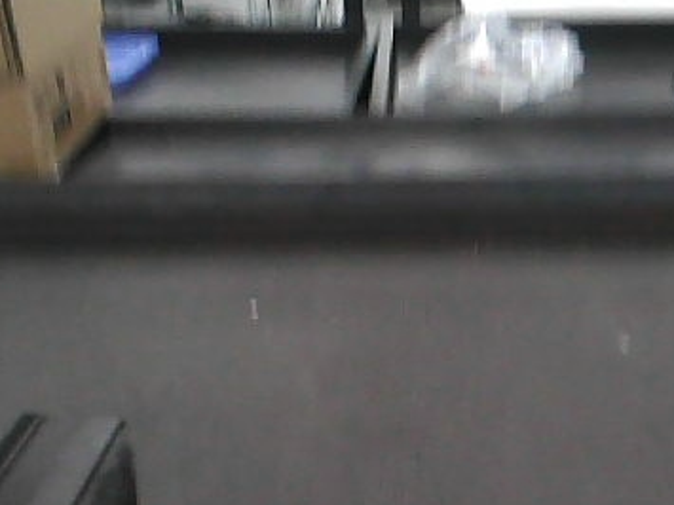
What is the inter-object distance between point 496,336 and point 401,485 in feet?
0.60

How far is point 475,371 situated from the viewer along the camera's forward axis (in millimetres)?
711

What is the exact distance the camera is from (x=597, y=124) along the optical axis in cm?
108.5

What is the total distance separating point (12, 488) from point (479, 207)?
0.79 metres

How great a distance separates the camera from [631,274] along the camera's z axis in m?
0.82

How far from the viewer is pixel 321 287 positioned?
837mm

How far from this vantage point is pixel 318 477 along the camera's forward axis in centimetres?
62.2

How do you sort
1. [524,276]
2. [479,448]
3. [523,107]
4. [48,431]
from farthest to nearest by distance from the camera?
[523,107] → [524,276] → [479,448] → [48,431]

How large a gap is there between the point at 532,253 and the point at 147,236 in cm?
36.9

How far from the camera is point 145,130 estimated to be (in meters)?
1.18

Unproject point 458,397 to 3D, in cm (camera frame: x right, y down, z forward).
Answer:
(8.9, 10.7, 68.3)

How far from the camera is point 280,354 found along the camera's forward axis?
751 mm

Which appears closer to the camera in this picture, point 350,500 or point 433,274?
point 350,500

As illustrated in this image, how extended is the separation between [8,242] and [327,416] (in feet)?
1.38

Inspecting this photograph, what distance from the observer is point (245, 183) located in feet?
2.90

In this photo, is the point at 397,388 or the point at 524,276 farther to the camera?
the point at 524,276

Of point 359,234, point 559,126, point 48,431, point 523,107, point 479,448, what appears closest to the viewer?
point 48,431

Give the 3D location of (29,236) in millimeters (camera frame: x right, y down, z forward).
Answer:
(-290, -16, 932)

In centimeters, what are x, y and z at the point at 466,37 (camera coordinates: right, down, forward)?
(21.8, -36.6, 155.9)

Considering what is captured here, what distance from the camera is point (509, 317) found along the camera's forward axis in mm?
772

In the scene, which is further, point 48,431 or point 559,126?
point 559,126

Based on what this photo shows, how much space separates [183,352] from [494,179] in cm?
31.7

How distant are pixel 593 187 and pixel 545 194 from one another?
0.04 meters
